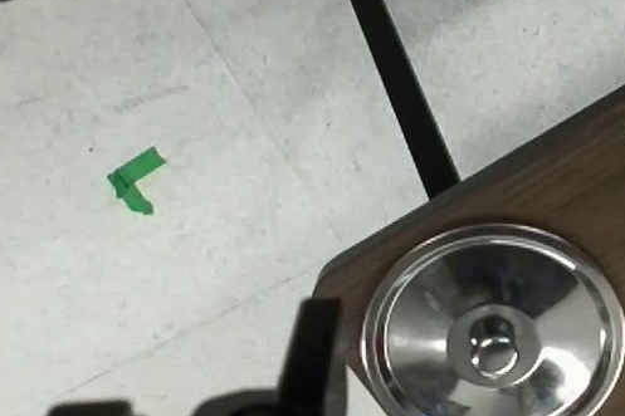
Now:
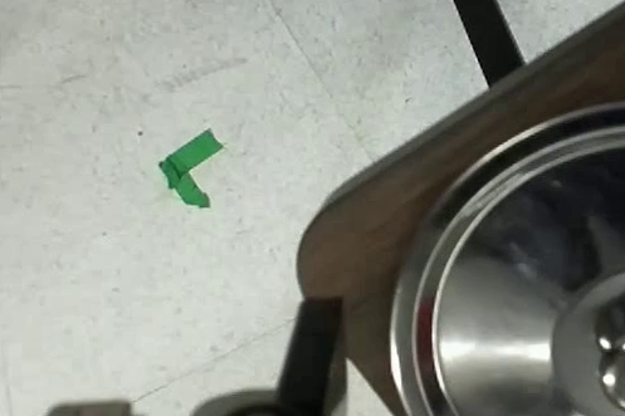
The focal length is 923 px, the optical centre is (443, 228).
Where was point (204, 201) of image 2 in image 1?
[148, 209]
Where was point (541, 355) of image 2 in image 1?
[441, 348]
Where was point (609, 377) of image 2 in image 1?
[475, 360]
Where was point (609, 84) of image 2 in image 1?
[477, 213]
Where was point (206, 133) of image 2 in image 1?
[151, 150]
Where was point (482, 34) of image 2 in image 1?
[394, 76]
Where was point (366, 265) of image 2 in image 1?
[352, 300]
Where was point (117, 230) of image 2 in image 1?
[68, 234]
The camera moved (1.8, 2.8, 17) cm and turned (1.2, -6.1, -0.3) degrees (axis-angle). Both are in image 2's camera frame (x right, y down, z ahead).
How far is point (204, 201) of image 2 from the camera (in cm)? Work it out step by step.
In image 1: (148, 209)
Lens distortion: small
Without the rotation = (148, 209) rotated by (-1.2, 6.1, 0.3) degrees = (253, 227)
Shift in x = 253 − 204 = 49 px
Pixels from centre = 253 − 443 = -190 px
Depth = (focal length × move right − pixels from centre × move ahead) / shift = (923 × 1.8 − (-190) × 17) / 49 = (1661.4 − (-3230)) / 49 = 4891.4 / 49 = 99.8 cm
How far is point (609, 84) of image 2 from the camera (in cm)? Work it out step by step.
In image 1: (477, 213)
Lens distortion: small
Without the rotation = (477, 213) rotated by (-1.2, 6.1, 0.3) degrees = (576, 233)
Shift in y = 233 − 84 = 149 px
Pixels from centre = 233 − 228 = 5 px
Depth = (focal length × move down − pixels from centre × move ahead) / shift = (923 × 2.8 − 5 × 17) / 149 = (2584.4 − 85) / 149 = 2499.4 / 149 = 16.8 cm
